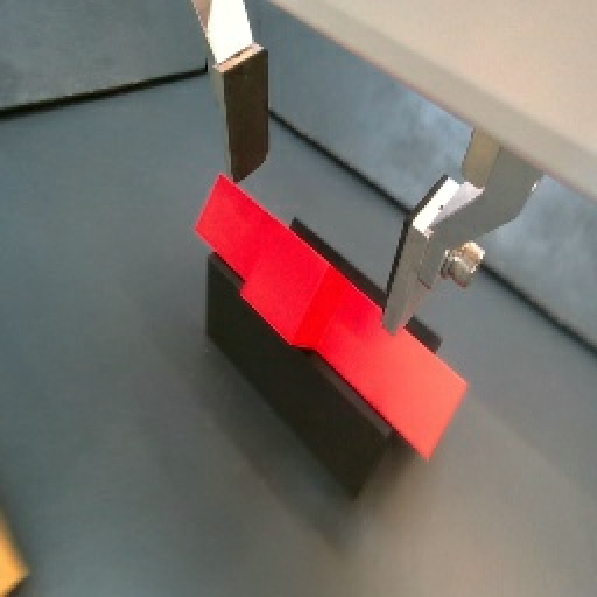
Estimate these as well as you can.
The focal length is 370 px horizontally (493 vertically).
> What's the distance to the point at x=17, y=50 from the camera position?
340 mm
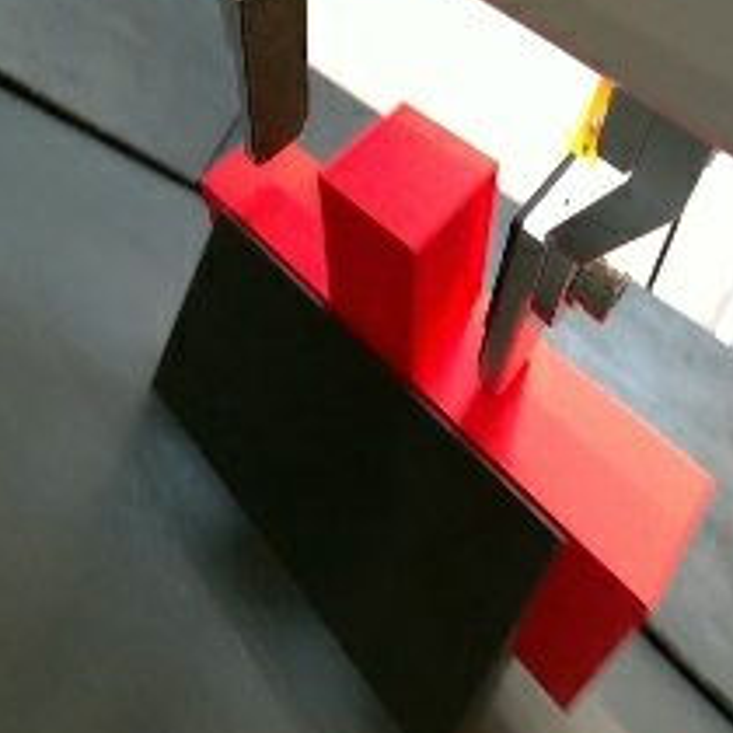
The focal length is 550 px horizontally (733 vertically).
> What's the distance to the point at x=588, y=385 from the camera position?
136 mm
